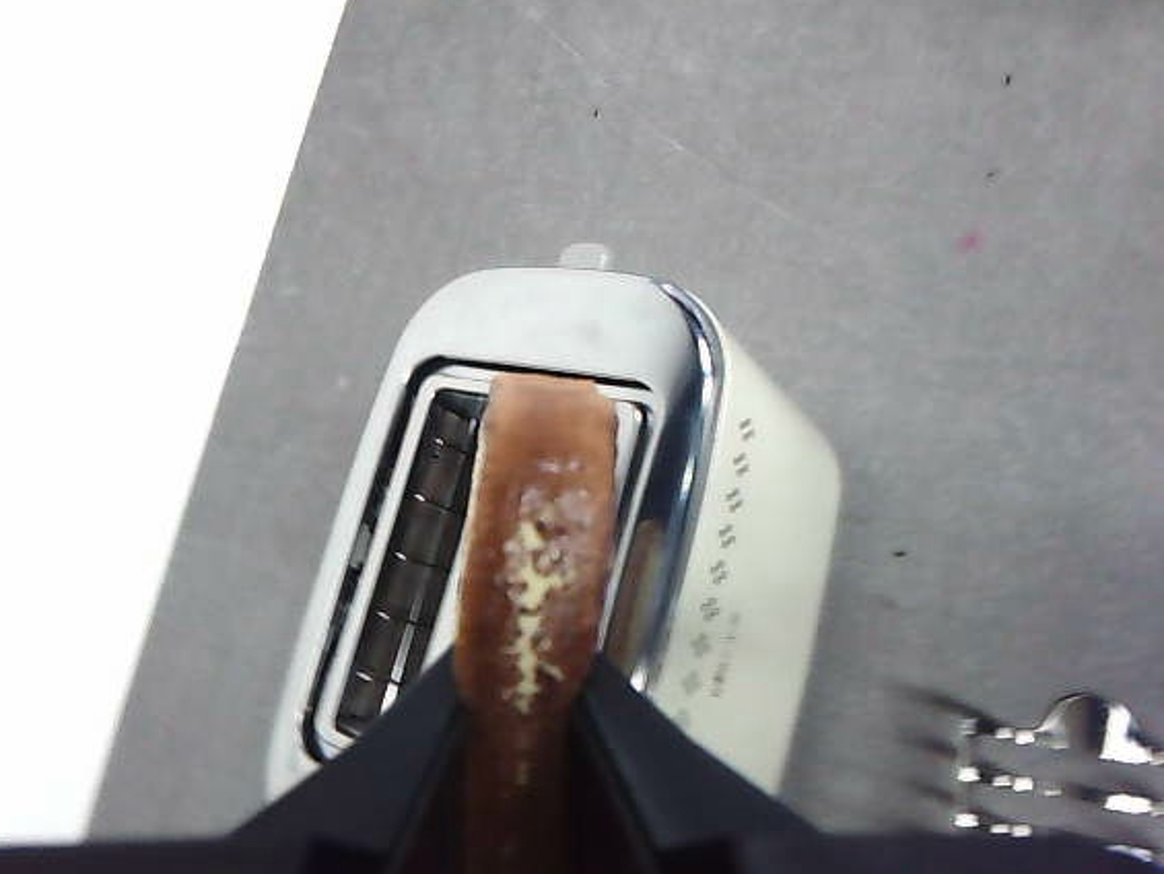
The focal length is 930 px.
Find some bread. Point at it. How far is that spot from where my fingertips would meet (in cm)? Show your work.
Where the fingertips would meet: pixel (519, 658), depth ≈ 13.3 cm
Bread: pixel (534, 543), depth ≈ 10.3 cm
Forward = object depth - fingertip depth = 10.3 - 13.3 = -3.0 cm
Right of the fingertips ≈ 0.2 cm
Down from the fingertips ≈ -1.9 cm
Total distance = √(forward² + right² + down²) = √((-3.0)² + 0.2² + (-1.9)²) = 3.6 cm
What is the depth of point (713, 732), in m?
0.35
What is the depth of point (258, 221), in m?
0.77
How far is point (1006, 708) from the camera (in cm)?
40.3
